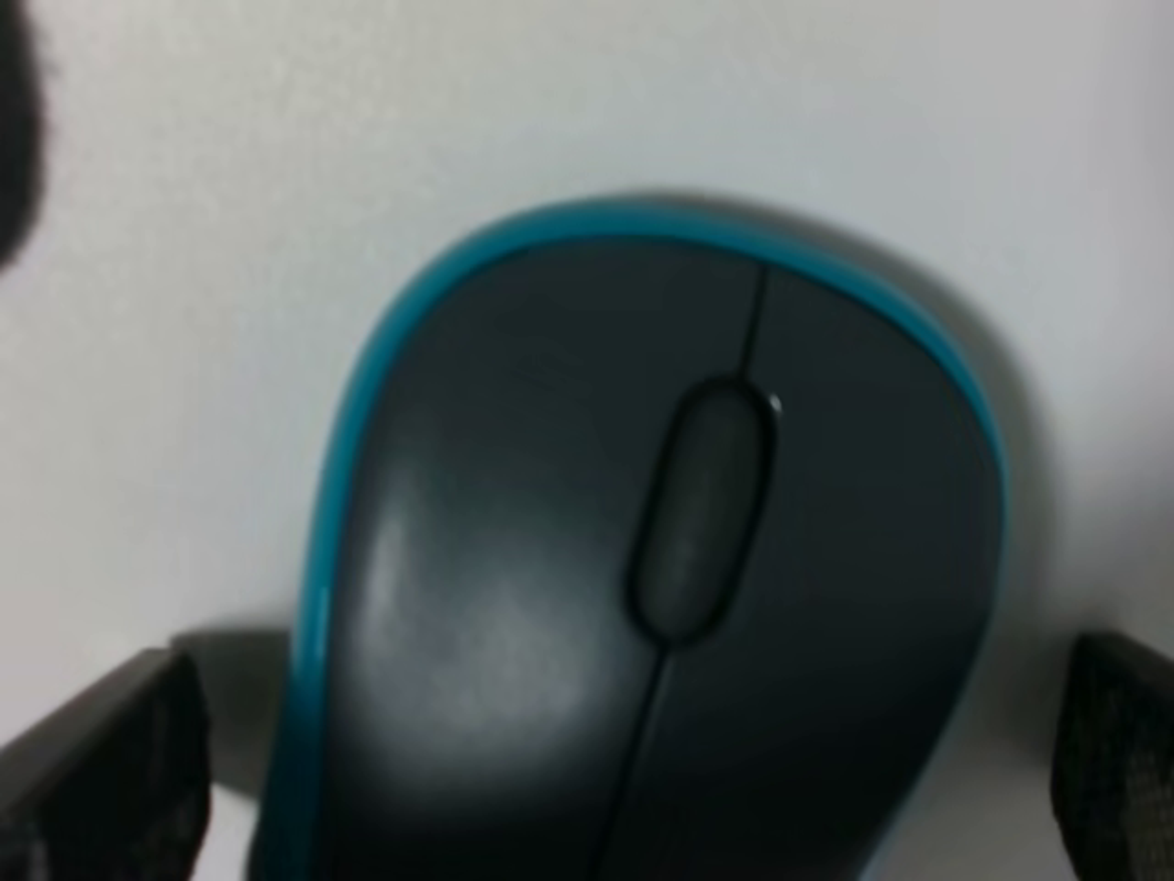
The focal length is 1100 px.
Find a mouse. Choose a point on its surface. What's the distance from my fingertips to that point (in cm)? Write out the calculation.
Where the fingertips would meet: at (626, 731), depth ~ 12.0 cm
Mouse: at (657, 531), depth ~ 8.7 cm
Ahead = object depth - fingertip depth = 8.7 - 12.0 = -3.3 cm
Right of the fingertips ~ 0.1 cm
Down from the fingertips ~ -2.4 cm
Straight-line distance = sqrt(ahead**2 + right**2 + down**2) = sqrt((-3.3)**2 + 0.1**2 + (-2.4)**2) = 4.1 cm
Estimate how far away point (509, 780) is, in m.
0.088
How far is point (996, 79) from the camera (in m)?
0.093
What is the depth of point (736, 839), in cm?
9.1
